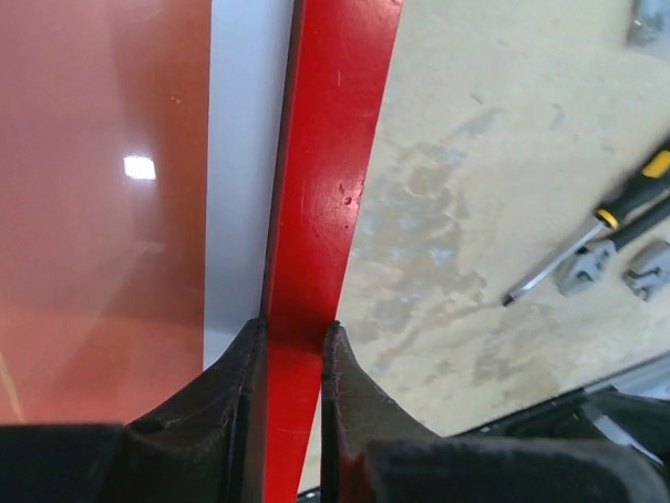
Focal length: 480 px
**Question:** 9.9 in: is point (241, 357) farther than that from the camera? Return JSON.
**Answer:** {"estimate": false}

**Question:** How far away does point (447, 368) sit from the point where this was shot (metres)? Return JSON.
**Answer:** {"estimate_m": 0.408}

